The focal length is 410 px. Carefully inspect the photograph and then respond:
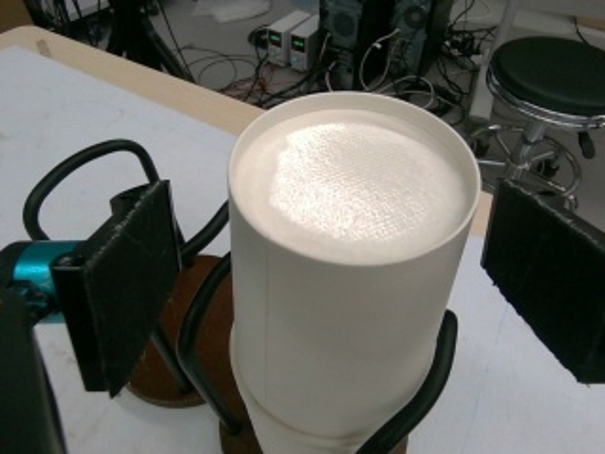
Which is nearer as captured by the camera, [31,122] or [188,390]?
[188,390]

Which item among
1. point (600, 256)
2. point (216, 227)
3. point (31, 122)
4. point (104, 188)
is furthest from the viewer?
point (31, 122)

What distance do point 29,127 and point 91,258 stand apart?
45.1 centimetres

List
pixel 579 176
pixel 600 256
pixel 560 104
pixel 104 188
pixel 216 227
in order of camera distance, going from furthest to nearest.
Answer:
pixel 579 176 → pixel 560 104 → pixel 104 188 → pixel 216 227 → pixel 600 256

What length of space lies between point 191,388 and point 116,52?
143.1 centimetres

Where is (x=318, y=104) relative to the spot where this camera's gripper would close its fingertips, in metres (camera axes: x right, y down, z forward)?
(-0.004, -0.036, -0.012)

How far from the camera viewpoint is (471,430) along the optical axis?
0.241m

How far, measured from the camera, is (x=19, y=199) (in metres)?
0.360

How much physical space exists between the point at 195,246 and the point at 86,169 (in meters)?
0.279

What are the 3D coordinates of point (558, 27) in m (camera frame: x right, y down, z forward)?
(1.261, -0.983, 2.018)

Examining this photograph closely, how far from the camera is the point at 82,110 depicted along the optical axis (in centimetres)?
44.7

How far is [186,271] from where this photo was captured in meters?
0.297

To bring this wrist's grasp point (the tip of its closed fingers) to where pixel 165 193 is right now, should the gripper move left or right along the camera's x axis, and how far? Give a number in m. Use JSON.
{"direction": "left", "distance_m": 0.042}

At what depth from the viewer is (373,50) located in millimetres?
1563

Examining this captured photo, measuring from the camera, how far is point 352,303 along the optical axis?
0.269 ft

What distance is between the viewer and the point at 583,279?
7.7 cm

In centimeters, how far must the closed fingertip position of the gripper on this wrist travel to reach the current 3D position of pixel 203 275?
20.1

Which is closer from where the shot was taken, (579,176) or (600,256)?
(600,256)

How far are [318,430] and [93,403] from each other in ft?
0.619

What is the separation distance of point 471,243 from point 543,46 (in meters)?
0.907

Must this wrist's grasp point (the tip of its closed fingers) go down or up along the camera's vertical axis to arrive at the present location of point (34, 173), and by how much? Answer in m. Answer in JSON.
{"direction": "up", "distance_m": 0.057}

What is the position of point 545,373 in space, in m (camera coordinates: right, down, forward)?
(0.155, 0.094, 0.263)

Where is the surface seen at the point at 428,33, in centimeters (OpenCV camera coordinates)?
(47.4, -73.1, 154.5)

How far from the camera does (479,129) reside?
53.57 inches

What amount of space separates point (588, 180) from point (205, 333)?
1501 millimetres

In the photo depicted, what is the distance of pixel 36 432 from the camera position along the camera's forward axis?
4.5cm
